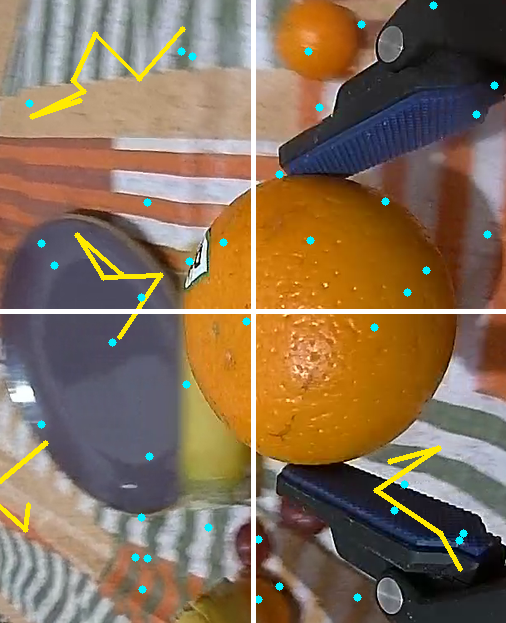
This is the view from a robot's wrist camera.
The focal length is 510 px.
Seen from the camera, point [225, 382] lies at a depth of 107 mm.
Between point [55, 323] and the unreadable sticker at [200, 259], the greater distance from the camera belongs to point [55, 323].
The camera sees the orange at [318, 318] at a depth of 94 mm.
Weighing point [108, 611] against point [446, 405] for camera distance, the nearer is point [446, 405].
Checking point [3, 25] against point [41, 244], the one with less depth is point [41, 244].
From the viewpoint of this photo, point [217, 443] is 187 mm away.
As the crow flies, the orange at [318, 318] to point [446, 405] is 118 mm.
